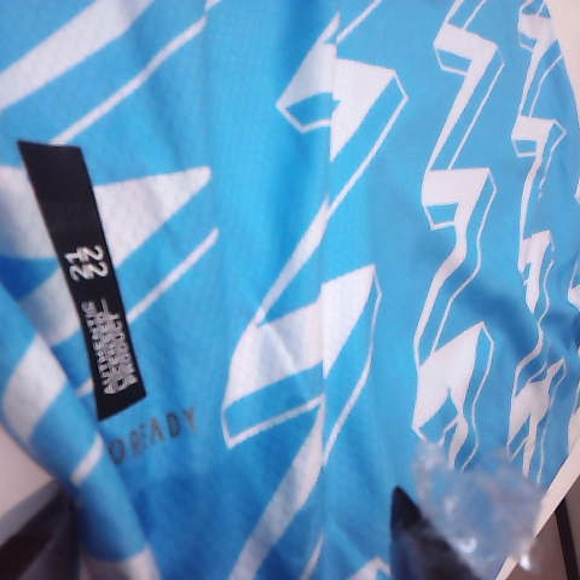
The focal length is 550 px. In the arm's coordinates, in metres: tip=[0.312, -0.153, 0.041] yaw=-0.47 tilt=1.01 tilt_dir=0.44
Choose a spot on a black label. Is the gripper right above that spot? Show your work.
Black label: pixel (83, 278)
Going straight down, the gripper lands at: (174, 500)
Gap right in the picture ~ -0.025 m
Gap up in the picture ~ 0.039 m
Picture right, in the arm's axes = (cos(yaw), sin(yaw)) = (cos(-0.47), sin(-0.47)) = (0.892, -0.453)
Picture up, in the arm's axes = (-sin(yaw), cos(yaw)) = (0.453, 0.892)
Move = gap right * picture right + gap up * picture up = -0.025 * (0.892, -0.453) + 0.039 * (0.453, 0.892) = (-0.005, 0.046) m
Goal = tip + move = (0.312, -0.153) + (-0.005, 0.046) = (0.307, -0.107) m
Length of the move = sqrt((-0.005)**2 + 0.046**2) = 0.046 m
Lined up (within 0.02 m)? 0.046 >= 0.02, so no
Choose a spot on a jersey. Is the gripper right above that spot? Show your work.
Jersey: pixel (283, 242)
Going straight down, the gripper lands at: (174, 500)
Gap right in the picture ~ 0.020 m
Gap up in the picture ~ 0.056 m
Picture right, in the arm's axes = (cos(yaw), sin(yaw)) = (cos(-0.47), sin(-0.47)) = (0.892, -0.453)
Picture up, in the arm's axes = (-sin(yaw), cos(yaw)) = (0.453, 0.892)
Move = gap right * picture right + gap up * picture up = 0.020 * (0.892, -0.453) + 0.056 * (0.453, 0.892) = (0.043, 0.041) m
Goal = tip + move = (0.312, -0.153) + (0.043, 0.041) = (0.355, -0.112) m
Length of the move = sqrt(0.043**2 + 0.041**2) = 0.059 m
Lined up (within 0.02 m)? 0.059 >= 0.02, so no
